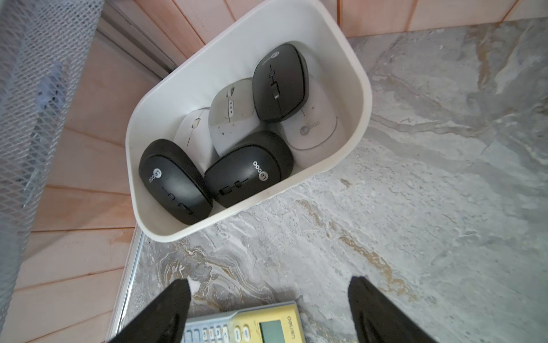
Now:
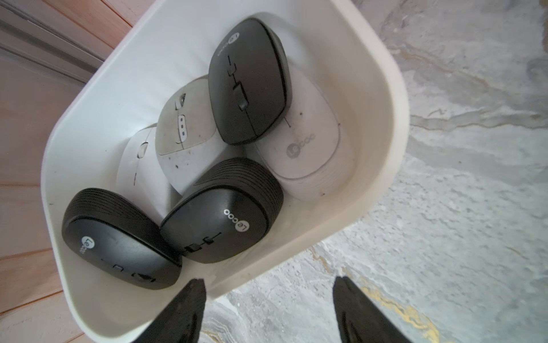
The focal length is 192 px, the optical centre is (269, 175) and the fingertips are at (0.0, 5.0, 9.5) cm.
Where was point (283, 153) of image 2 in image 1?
[297, 131]
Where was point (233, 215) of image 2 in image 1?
[259, 166]
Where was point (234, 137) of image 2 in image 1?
[267, 116]
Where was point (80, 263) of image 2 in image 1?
[144, 191]
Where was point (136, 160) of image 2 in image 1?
[190, 129]
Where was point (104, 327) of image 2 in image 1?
[157, 231]
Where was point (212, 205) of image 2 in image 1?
[246, 157]
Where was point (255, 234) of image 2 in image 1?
[271, 184]
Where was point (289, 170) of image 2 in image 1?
[299, 143]
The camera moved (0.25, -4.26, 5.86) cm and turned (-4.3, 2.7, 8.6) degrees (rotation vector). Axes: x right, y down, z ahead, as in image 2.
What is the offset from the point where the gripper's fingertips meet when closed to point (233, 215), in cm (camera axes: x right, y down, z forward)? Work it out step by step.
Match in image 1: (259, 166)
Lens distortion: small
Corrected for the turn = (259, 166) rotated by (4.3, -2.7, -8.6) degrees = (248, 154)
Disparity in y = 154 − 215 = -61 px
Pixels from centre = 154 − 175 = -21 px
Depth = (focal length × move down − pixels from centre × move ahead) ÷ disparity = (192 × (-4.26) − (-21) × 5.86) ÷ (-61) = (-817.92 − (-123.06)) ÷ (-61) = -694.86 ÷ (-61) = 11.4 cm
Right of the camera ≈ -2.1 cm
Down from the camera ≈ 2.2 cm
From the fingertips = (right, down, depth) − fingertips = (-2.1, 2.2, 11.4) − (0.0, 5.0, 9.5) = (-2.1, -2.8, 1.9) cm
Is that point where the fingertips would close? no
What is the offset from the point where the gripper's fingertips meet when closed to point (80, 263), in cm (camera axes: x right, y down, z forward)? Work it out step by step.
Match in image 1: (144, 191)
Lens distortion: small
Corrected for the turn = (144, 191) rotated by (4.3, -2.7, -8.6) degrees = (135, 197)
Disparity in y = 197 − 263 = -66 px
Pixels from centre = 197 − 175 = 22 px
Depth = (focal length × move down − pixels from centre × move ahead) ÷ disparity = (192 × (-4.26) − 22 × 5.86) ÷ (-66) = (-817.92 − 128.92) ÷ (-66) = -946.84 ÷ (-66) = 14.3 cm
Right of the camera ≈ -14.1 cm
Down from the camera ≈ 6.2 cm
From the fingertips = (right, down, depth) − fingertips = (-14.1, 6.2, 14.3) − (0.0, 5.0, 9.5) = (-14.1, 1.2, 4.8) cm
Is that point where the fingertips would close? no
